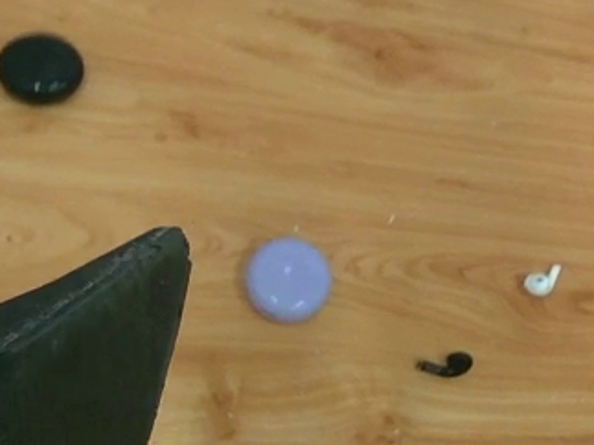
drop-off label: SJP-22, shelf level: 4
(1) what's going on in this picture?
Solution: a dark gripper finger reaches in over a wooden surface with a few small rounded cases and a couple of earbuds spread out on it.
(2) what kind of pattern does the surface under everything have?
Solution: it has a wood grain pattern with wavy streaks and a few darker patches.
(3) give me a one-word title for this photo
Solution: earbuds
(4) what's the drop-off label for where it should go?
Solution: the drop-off label is SJP-22.
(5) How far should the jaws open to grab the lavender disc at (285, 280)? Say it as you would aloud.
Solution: Five centimetres.
